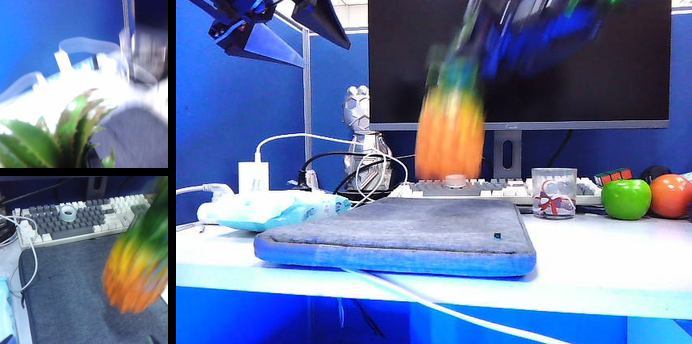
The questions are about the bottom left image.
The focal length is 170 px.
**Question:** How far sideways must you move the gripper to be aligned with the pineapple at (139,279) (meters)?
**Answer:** right by 0.063 m

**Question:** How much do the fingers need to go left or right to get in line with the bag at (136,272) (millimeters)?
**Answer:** right by 58 mm

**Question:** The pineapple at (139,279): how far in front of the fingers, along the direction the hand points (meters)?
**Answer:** about 0.124 m

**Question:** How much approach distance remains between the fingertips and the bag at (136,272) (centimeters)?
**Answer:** about 12.6 cm

